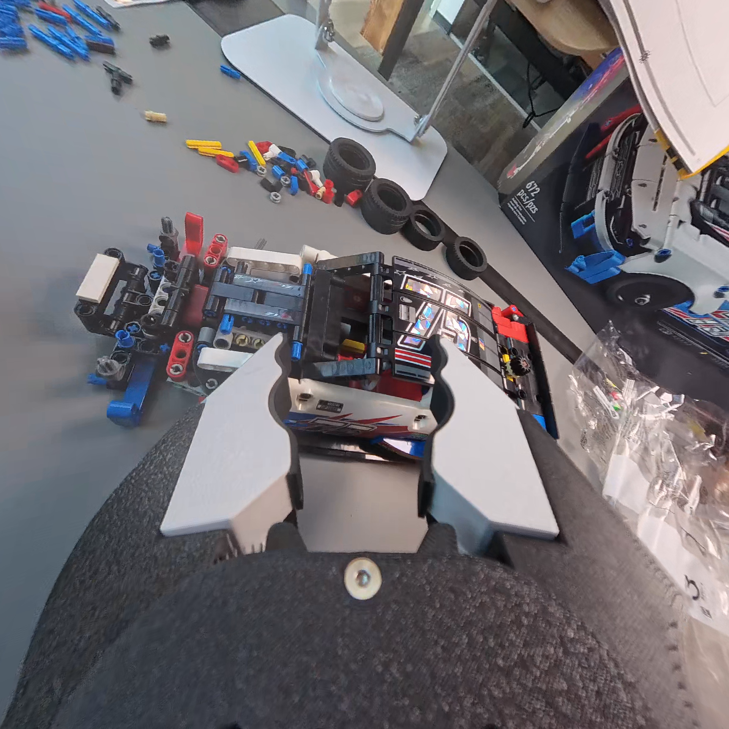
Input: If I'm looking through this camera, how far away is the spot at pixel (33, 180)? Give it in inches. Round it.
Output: Around 7 in
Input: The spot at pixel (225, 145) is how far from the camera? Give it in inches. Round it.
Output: Around 9 in
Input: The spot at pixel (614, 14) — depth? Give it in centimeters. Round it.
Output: Around 18 cm
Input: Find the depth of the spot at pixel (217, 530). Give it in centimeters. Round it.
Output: Around 6 cm
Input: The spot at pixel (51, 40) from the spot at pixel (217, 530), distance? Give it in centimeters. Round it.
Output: Around 32 cm
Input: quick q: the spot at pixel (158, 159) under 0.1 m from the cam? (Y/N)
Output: N
